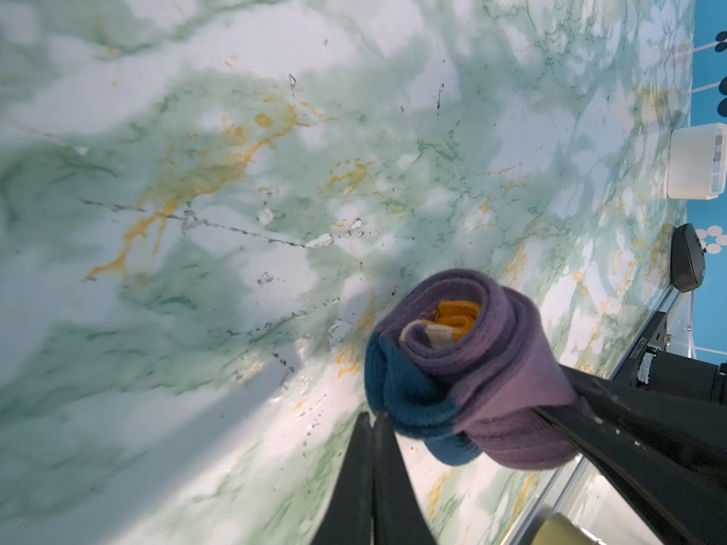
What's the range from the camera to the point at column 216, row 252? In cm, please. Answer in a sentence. The estimated depth of the point at column 216, row 252 from the camera is 9.7 cm.
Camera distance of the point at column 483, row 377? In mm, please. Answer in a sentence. From the lens, the point at column 483, row 377 is about 98 mm away.
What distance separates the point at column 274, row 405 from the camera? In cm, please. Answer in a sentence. From the lens, the point at column 274, row 405 is about 11.5 cm away.
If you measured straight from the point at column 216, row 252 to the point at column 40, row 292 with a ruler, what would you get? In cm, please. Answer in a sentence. Going straight from the point at column 216, row 252 to the point at column 40, row 292 covers 4.0 cm.
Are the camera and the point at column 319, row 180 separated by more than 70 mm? yes
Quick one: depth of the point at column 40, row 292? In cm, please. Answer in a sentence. The distance between the lens and the point at column 40, row 292 is 7.6 cm.
